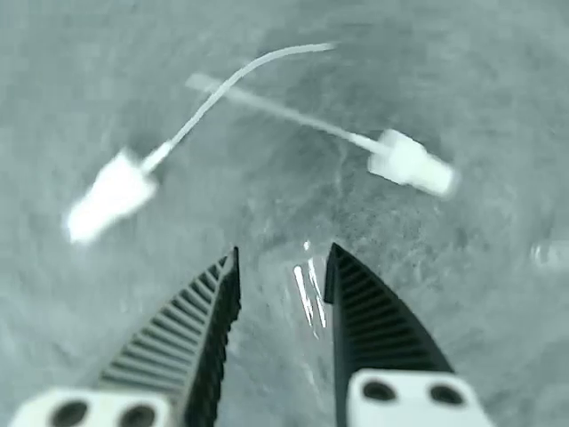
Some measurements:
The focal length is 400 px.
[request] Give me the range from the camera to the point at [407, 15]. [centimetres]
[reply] 16.7 centimetres
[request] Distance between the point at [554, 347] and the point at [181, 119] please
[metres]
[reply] 0.215 metres
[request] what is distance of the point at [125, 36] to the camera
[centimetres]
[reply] 16.4 centimetres
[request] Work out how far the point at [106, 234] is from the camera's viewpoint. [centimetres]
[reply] 18.4 centimetres
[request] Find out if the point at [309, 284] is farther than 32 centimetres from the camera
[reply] no
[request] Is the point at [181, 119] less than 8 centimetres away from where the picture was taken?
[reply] no
